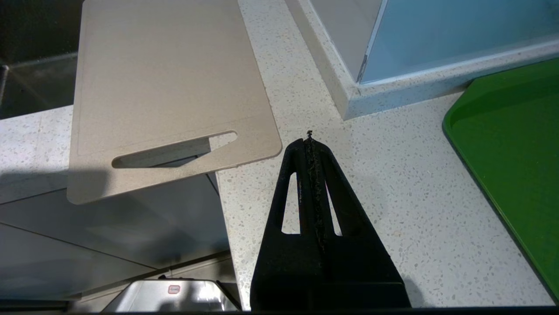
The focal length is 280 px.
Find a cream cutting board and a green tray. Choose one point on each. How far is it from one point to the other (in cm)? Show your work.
Cream cutting board: at (166, 87), depth ≈ 36.7 cm
Green tray: at (510, 153), depth ≈ 34.7 cm
Offset across the image ≈ 44.3 cm
Depth offset = 36.7 − 34.7 = 2.0 cm
Distance = √(offset across the image² + depth offset²) = √(44.3² + 2.0²) = 44.3 cm
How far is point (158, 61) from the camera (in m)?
0.39
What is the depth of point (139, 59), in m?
0.39
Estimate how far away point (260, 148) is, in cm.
34.7
